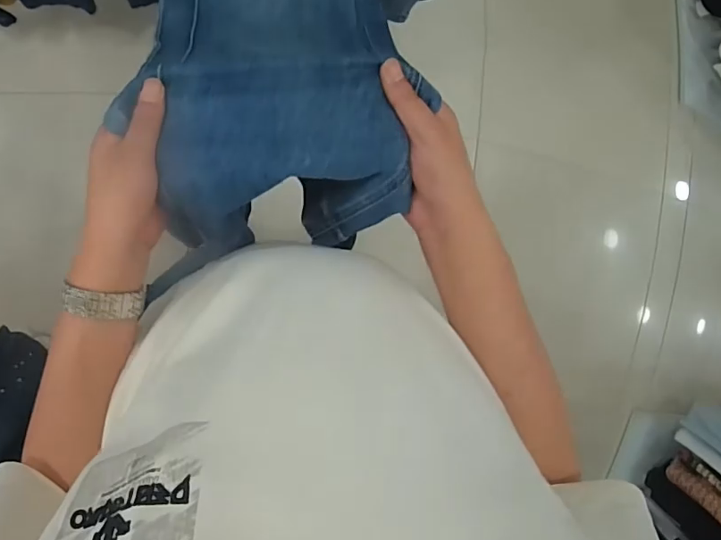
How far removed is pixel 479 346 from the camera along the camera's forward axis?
1.396ft

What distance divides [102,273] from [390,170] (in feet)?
0.75

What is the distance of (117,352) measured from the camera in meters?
0.39

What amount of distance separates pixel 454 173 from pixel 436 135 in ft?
0.10

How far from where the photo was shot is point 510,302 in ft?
1.40

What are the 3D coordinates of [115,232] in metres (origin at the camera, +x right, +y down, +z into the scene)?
(-0.178, -0.030, 0.373)

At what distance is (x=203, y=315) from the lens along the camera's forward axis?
1.176 ft

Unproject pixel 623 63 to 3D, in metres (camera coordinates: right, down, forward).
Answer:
(0.918, -0.687, 1.590)

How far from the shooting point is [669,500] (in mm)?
1736

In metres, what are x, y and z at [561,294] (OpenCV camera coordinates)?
(0.677, 0.065, 1.734)

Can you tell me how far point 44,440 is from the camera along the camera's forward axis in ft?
1.15

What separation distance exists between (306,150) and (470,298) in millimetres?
167

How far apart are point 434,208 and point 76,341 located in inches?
11.47

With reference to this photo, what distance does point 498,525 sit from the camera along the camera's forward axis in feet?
0.82

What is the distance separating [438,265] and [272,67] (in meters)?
0.20

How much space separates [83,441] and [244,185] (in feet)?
0.74

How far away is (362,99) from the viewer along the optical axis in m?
0.40

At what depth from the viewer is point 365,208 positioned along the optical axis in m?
0.45
